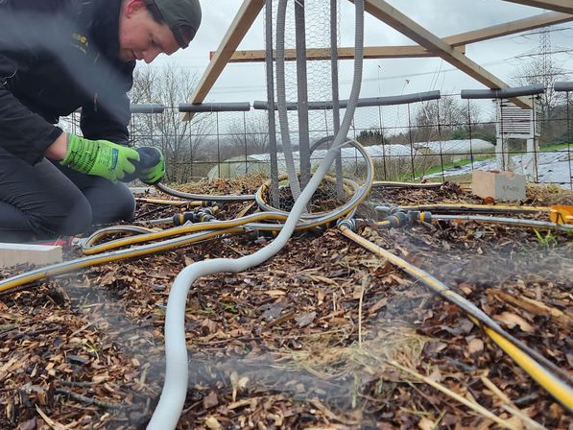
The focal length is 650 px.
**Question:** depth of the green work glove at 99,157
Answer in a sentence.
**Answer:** The depth is 1.69 meters.

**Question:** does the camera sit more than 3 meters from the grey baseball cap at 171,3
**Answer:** No.

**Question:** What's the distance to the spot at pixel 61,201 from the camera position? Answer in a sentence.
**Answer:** I'd estimate 1.72 meters.

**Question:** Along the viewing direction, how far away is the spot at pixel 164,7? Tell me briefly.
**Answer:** Roughly 1.69 meters.

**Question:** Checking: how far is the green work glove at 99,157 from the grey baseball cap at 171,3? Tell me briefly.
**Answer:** About 0.44 meters apart.

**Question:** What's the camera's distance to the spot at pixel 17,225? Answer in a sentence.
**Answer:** I'd estimate 1.70 meters.

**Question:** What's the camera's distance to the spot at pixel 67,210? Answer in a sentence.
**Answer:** Its depth is about 1.74 meters.

